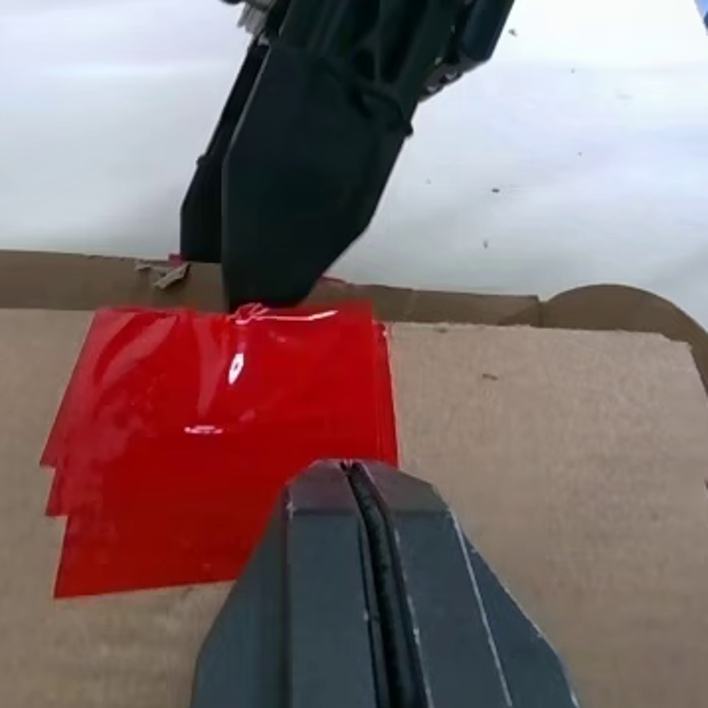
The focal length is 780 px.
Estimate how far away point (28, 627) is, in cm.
9.4
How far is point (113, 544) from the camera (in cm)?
10.3
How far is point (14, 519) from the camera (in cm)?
10.5
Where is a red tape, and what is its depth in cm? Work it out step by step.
Location: (194, 412)
Endpoints: (42, 457), (394, 422)
Span in the image = sqrt((394 - 42)**2 + (457 - 422)**2) = 354 px
True span ~ 5.2 cm
Distance = focal length * true span / span in the image = 780 * 5.2 / 354 = 11.5 cm
